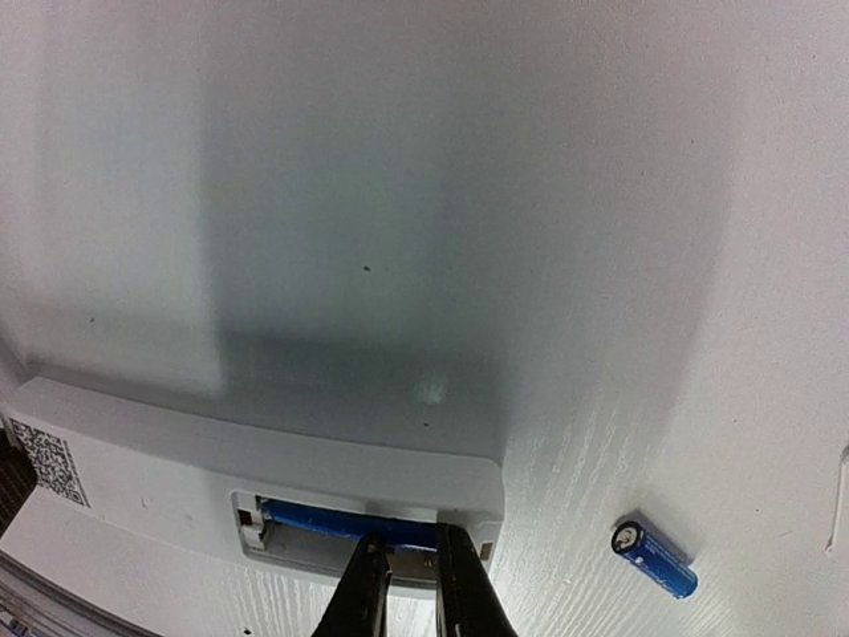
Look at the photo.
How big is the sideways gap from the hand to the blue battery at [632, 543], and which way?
2 inches right.
